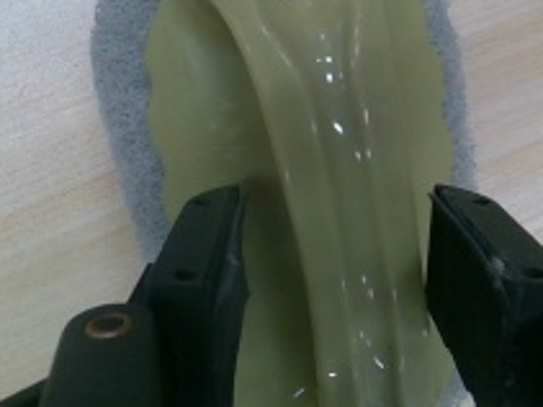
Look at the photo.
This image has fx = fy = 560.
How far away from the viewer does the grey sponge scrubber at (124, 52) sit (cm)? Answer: 12.5 cm.
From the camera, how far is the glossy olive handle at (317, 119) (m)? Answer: Around 0.086 m.
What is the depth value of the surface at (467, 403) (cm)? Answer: Looks like 17.0 cm.
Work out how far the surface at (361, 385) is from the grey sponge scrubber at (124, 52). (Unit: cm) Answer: Roughly 8.6 cm.
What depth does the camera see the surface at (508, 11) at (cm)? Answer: The depth is 14.5 cm.
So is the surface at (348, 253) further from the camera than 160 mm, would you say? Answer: Nope
